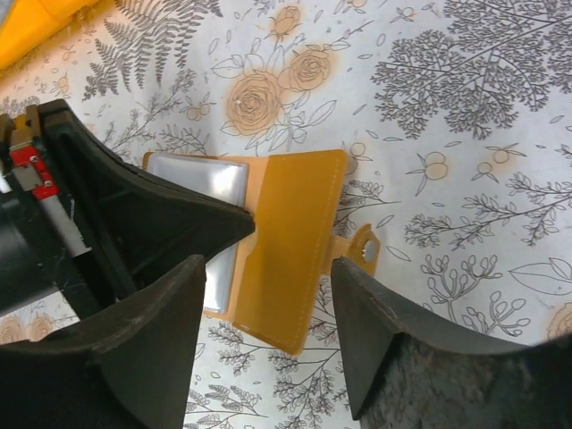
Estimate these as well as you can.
Q: depth from camera for point (290, 226)
Use millimetres. Leave out the unit.
A: 215
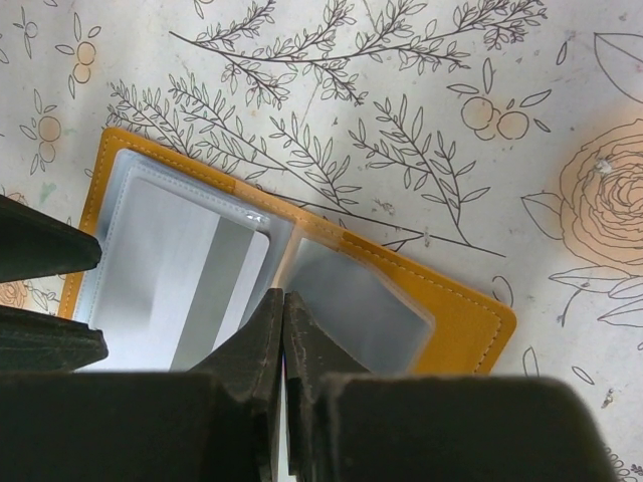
Q: depth from camera for point (578, 379)
Use millimetres. Leave out the unit.
A: 134
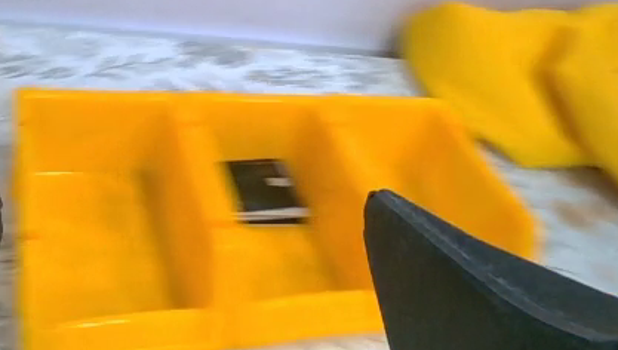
Q: depth from camera for point (88, 5)
Use millimetres. Leave out the unit.
A: 603
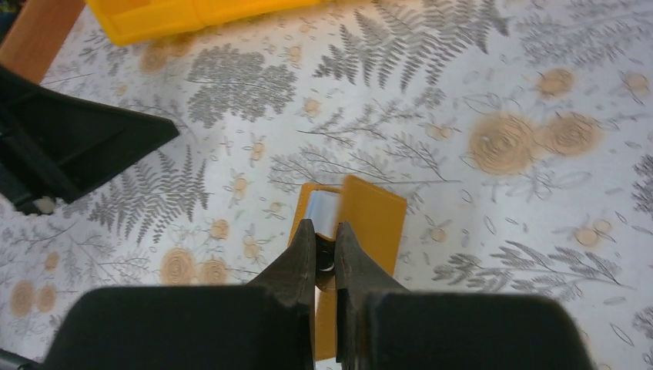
Q: depth from camera for point (361, 267)
Use millimetres. Leave out the unit.
A: 92
